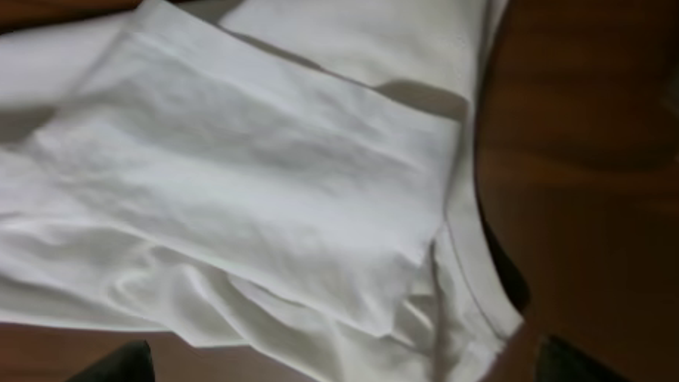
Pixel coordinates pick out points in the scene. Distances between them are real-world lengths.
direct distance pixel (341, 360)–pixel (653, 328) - 150mm.
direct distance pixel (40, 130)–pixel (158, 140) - 73mm.
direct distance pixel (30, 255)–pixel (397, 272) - 221mm.
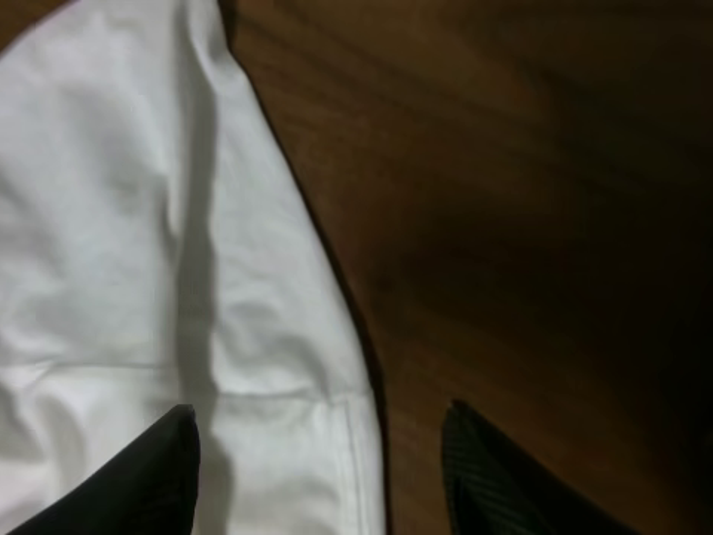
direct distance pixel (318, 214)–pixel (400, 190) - 33mm.
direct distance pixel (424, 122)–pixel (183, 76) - 101mm.
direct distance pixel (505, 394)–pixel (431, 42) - 142mm.
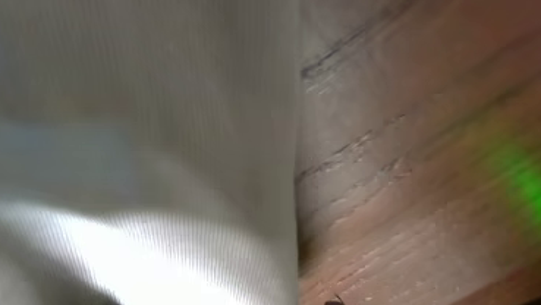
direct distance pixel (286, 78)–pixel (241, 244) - 36mm.
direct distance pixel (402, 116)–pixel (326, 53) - 19mm.
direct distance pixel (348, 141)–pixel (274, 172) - 13mm.
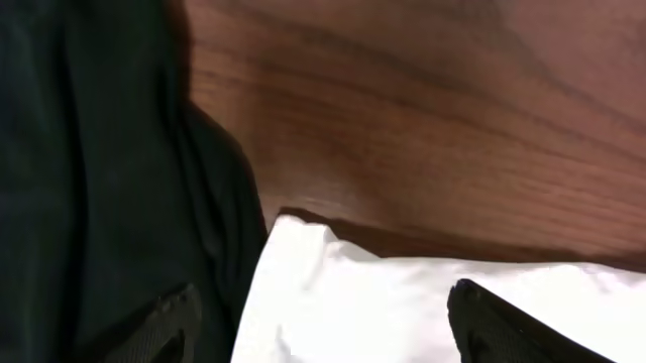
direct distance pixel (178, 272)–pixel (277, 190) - 64mm.
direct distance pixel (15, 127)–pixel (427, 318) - 215mm.
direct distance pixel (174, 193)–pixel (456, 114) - 142mm.
